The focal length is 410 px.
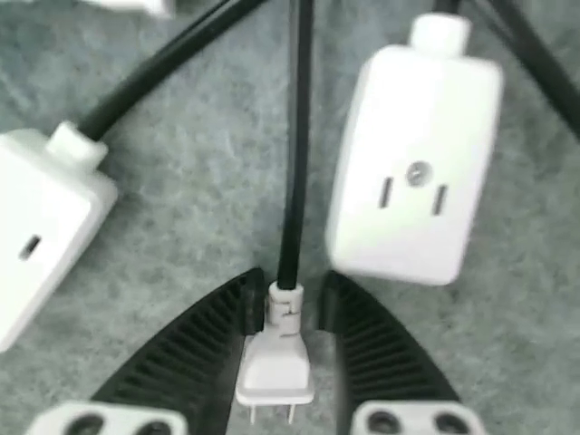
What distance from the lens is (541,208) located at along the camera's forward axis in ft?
0.377

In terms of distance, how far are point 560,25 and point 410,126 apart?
0.159 feet

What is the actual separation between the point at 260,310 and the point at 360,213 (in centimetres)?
4.1

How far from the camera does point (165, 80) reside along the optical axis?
0.329 feet

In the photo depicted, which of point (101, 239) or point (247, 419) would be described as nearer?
point (101, 239)

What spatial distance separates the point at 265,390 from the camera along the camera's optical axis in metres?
0.117

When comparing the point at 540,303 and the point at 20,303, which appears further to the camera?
the point at 540,303

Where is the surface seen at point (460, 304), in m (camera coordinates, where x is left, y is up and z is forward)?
(-0.049, -0.026, 0.125)

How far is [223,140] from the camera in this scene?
10.6 cm

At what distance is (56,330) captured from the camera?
0.126m

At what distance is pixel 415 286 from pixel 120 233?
87 millimetres

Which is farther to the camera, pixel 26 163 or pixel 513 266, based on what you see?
pixel 513 266

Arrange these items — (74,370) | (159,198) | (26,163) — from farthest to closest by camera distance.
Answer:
(74,370) → (159,198) → (26,163)

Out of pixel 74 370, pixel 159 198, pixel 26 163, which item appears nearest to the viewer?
pixel 26 163

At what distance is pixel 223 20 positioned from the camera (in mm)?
95

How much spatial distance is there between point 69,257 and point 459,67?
0.321 ft

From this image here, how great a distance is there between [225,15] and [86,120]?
42 millimetres

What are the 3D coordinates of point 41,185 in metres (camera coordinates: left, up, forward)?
(0.057, 0.007, 0.091)

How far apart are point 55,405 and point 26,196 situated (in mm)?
84

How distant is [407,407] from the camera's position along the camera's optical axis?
76 mm

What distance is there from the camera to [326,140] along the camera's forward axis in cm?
10.6

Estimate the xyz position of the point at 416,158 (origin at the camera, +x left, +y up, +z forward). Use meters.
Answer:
(-0.025, 0.013, 0.088)

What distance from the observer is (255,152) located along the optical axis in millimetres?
107
